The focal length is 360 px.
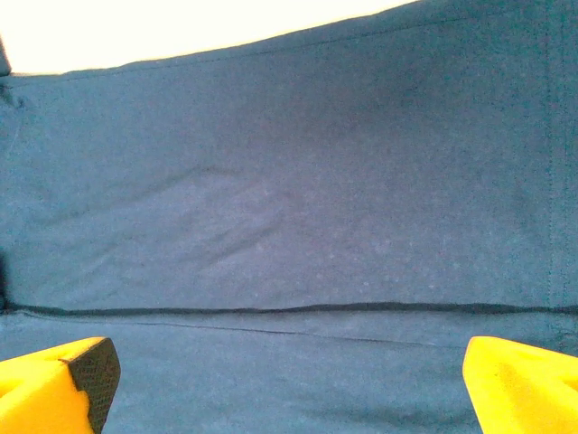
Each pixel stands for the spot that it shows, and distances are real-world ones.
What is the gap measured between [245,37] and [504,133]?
156mm

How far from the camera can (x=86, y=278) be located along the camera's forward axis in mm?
264

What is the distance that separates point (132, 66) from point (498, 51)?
22.3 centimetres

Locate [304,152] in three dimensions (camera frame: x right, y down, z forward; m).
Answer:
(0.009, -0.040, 0.208)

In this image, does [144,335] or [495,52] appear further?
[144,335]

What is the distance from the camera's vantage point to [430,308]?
0.192m

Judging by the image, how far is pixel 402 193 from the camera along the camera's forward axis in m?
0.193

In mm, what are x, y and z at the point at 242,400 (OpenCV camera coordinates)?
(-30, 117, 230)

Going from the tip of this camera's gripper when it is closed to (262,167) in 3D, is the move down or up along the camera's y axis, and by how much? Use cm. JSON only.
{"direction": "up", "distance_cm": 6.8}

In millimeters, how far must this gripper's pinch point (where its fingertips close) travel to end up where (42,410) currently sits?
54

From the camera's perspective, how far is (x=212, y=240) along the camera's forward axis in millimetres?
230

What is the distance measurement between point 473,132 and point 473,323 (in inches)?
3.91

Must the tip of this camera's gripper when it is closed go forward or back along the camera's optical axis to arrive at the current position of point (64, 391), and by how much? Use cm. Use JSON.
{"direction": "back", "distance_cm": 1.9}

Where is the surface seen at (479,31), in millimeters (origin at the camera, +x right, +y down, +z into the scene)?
(96, -96, 177)

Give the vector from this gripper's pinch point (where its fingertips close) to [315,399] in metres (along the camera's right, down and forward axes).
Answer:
(0.015, 0.073, 0.121)

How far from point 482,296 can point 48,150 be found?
1.020 ft

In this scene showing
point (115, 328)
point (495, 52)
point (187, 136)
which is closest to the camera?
point (495, 52)

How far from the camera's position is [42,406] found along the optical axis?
68 mm

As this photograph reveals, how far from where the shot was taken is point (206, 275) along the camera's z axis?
0.233 m

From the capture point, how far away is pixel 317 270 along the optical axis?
210 millimetres

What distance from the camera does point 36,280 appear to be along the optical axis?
0.279 meters

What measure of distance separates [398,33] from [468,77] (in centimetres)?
4.3

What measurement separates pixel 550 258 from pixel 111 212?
0.883ft

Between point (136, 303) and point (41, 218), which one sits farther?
point (41, 218)

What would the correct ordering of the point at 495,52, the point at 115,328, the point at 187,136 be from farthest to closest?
the point at 115,328, the point at 187,136, the point at 495,52

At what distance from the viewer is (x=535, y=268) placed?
17.6 cm

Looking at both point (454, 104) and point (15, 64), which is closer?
point (454, 104)
